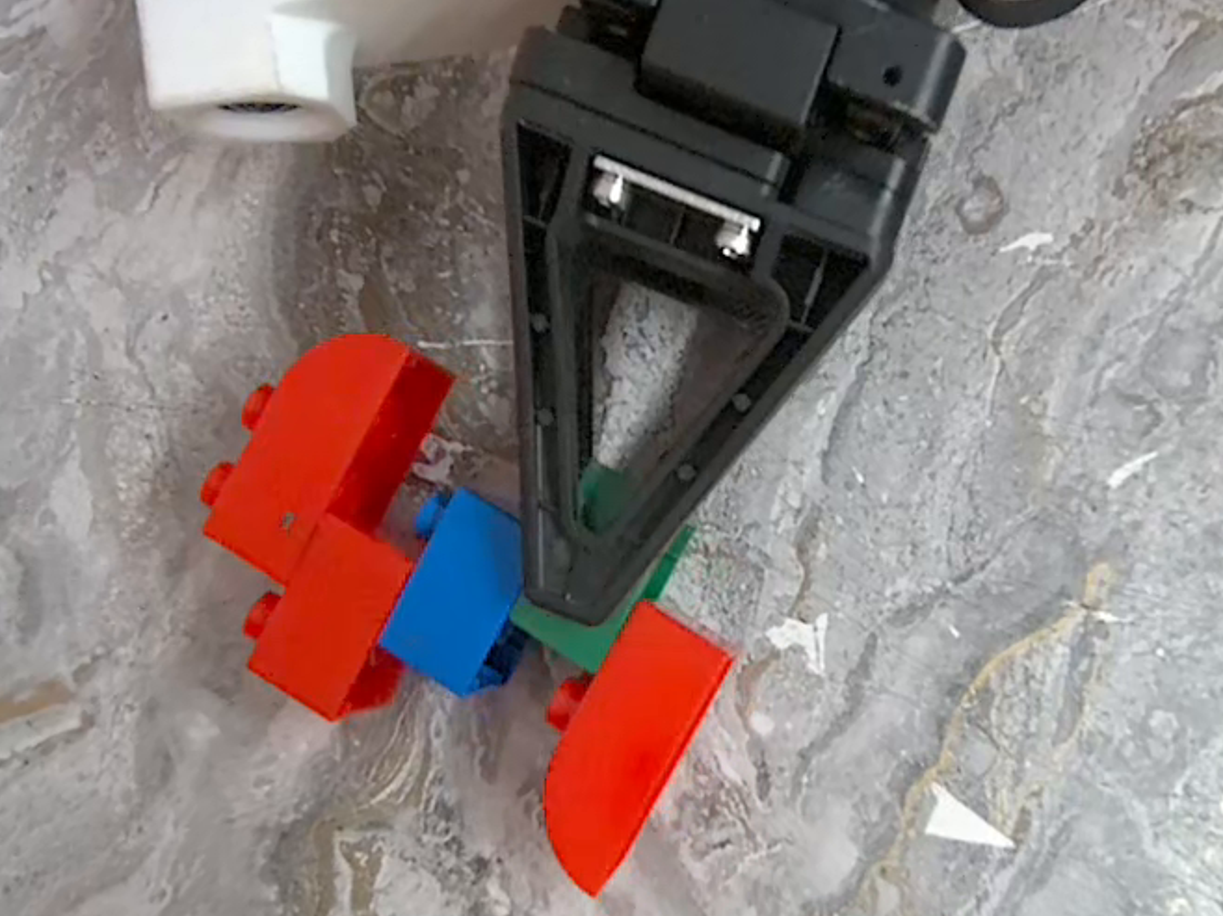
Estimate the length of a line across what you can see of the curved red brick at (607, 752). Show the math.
Real size ≈ 4.6 cm
Edges: (553, 850), (680, 620)
Size in the image = √((680 − 553)² + (850 − 620)²) = 263 px
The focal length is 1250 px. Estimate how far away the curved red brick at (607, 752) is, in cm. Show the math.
Depth = focal length × real size ÷ size in the image = 1250 × 4.6 ÷ 263 = 21.9 cm
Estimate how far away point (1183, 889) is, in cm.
26.2
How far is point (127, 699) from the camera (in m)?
0.259
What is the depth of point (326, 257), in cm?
28.1
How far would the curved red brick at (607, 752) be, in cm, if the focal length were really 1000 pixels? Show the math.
Depth = focal length × real size ÷ size in the image = 1000 × 4.6 ÷ 263 = 17.5 cm
